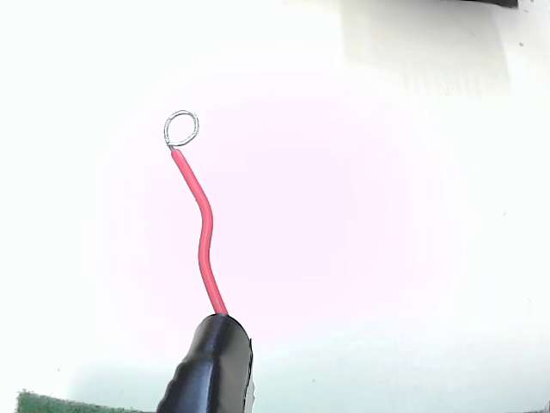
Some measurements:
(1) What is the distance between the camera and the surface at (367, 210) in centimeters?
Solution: It's about 26.2 centimetres away.
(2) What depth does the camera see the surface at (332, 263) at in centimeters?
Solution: Close to 25.2 centimetres.
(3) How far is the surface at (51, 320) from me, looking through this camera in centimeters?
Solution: Looks like 24.7 centimetres.
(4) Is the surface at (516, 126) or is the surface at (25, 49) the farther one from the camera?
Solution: The surface at (25, 49) is further.
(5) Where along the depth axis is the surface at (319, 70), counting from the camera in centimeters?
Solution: About 29.7 centimetres from the camera.
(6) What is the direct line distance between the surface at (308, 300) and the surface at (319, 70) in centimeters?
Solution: Somewhere around 12.0 centimetres.
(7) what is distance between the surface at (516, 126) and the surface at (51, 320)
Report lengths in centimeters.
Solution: Approximately 24.3 centimetres.
